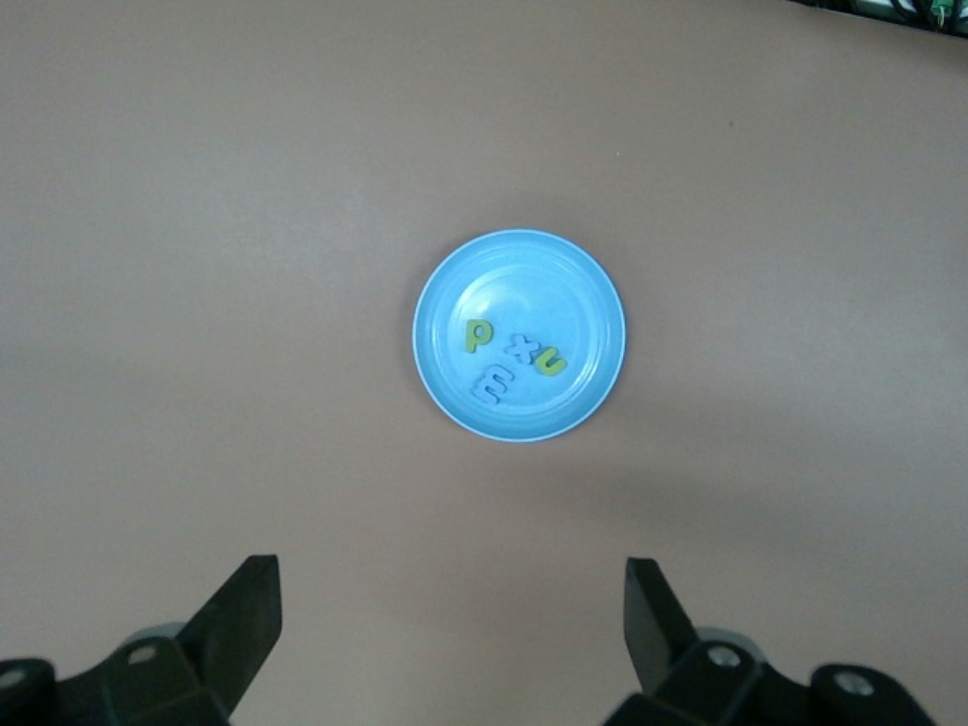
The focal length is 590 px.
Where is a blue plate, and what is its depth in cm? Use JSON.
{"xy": [519, 321], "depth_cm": 56.6}
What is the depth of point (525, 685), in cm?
61.0
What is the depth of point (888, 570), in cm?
59.3
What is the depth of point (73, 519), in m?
0.599
